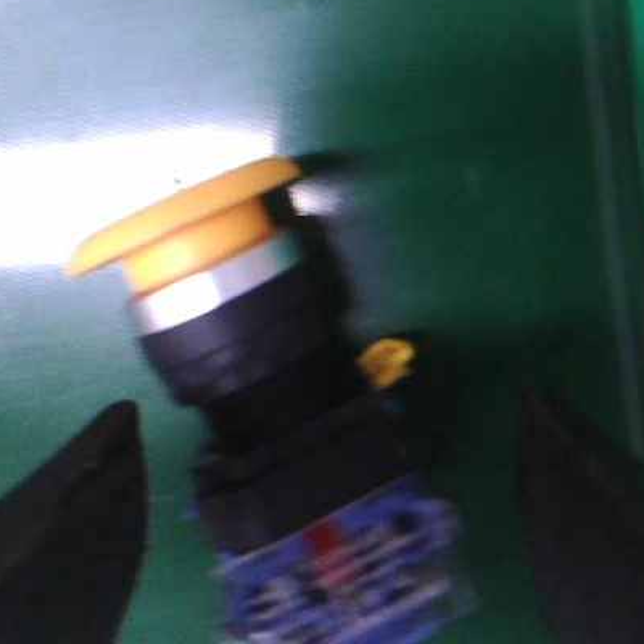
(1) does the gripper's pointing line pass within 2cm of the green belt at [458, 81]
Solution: Nope
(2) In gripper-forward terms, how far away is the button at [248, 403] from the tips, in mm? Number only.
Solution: 14
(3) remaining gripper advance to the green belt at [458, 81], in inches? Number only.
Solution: 1.9
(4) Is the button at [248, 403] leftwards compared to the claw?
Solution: Yep
